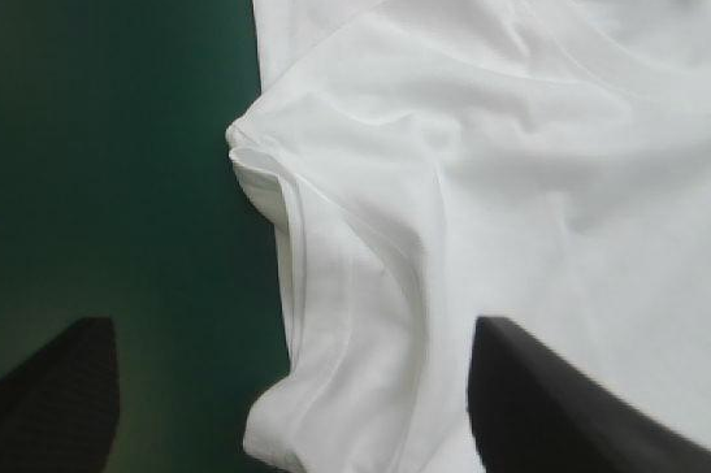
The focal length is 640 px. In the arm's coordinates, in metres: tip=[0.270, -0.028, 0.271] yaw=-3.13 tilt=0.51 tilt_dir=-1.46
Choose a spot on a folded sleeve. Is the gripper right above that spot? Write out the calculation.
Folded sleeve: at (334, 303)
Going straight down, the gripper lands at: (317, 317)
Offset right in the picture ≈ 0.009 m
Offset up in the picture ≈ 0.006 m
Picture right, in the arm's axes = (cos(yaw), sin(yaw)) = (cos(-3.13), sin(-3.13)) = (-1.000, -0.012)
Picture up, in the arm's axes = (-sin(yaw), cos(yaw)) = (0.012, -1.000)
Move = offset right × picture right + offset up × picture up = 0.009 × (-1.000, -0.012) + 0.006 × (0.012, -1.000) = (-0.009, -0.006) m
Target = tip + move = (0.270, -0.028) + (-0.009, -0.006) = (0.261, -0.034) m
Distance to move = √((-0.009)² + (-0.006)²) = 0.011 m
Lined up (within 0.02 m)? 0.011 < 0.02, so yes
